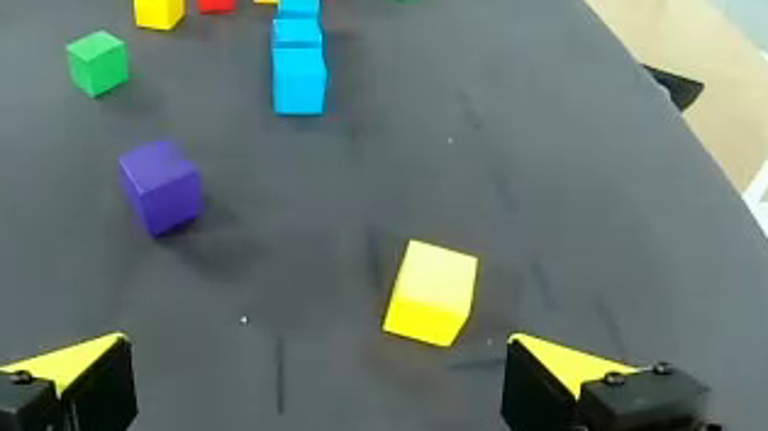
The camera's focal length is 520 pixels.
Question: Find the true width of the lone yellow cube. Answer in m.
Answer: About 0.033 m

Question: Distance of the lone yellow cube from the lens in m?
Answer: About 0.195 m

